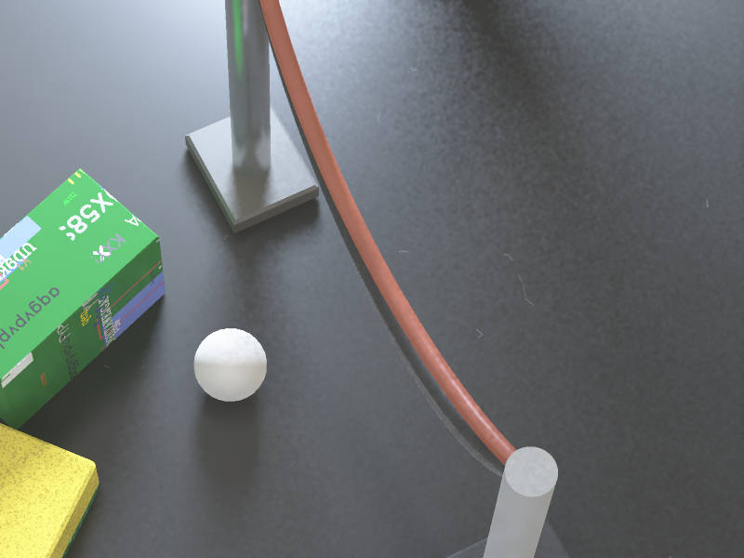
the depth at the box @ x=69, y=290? 1.30 metres
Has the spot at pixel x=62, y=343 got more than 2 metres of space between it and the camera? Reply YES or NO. NO
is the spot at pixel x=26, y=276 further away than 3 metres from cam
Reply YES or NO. NO
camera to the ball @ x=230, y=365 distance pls 1.32 metres
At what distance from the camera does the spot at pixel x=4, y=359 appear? 1.28 metres
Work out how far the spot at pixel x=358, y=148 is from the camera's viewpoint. 1.43 metres
